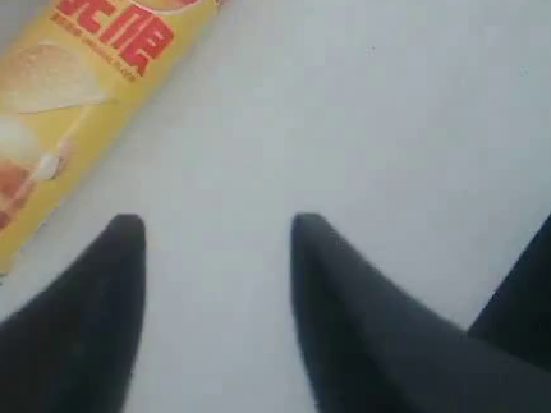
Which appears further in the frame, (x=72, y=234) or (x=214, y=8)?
(x=72, y=234)

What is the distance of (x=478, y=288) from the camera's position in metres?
0.375

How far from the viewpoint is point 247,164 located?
1.139 ft

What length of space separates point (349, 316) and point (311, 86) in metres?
0.253

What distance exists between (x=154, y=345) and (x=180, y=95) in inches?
5.36

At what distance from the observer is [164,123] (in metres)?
0.338

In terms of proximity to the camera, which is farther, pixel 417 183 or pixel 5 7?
pixel 417 183

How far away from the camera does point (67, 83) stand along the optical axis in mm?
267

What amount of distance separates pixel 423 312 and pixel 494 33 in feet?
1.048

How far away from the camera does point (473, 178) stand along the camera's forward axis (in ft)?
1.220

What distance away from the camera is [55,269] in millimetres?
105

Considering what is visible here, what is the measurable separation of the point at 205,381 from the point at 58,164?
5.83 inches

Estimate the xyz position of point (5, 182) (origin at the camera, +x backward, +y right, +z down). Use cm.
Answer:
(-26.5, -11.7, -1.0)

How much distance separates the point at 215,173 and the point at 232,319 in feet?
0.262

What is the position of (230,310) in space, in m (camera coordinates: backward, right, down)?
(-0.351, -0.025, 0.056)

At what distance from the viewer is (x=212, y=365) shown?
351 mm

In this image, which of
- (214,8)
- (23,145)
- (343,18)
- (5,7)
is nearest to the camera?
(23,145)

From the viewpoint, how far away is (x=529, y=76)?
14.78 inches

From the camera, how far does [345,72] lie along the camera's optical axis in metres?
0.355

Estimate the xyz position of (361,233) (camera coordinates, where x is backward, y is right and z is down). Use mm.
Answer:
(-362, 48, 15)

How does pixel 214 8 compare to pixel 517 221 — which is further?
pixel 517 221

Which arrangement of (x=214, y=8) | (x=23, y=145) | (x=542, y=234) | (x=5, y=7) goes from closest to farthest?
(x=23, y=145), (x=214, y=8), (x=5, y=7), (x=542, y=234)

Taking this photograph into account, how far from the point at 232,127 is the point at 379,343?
0.252 m
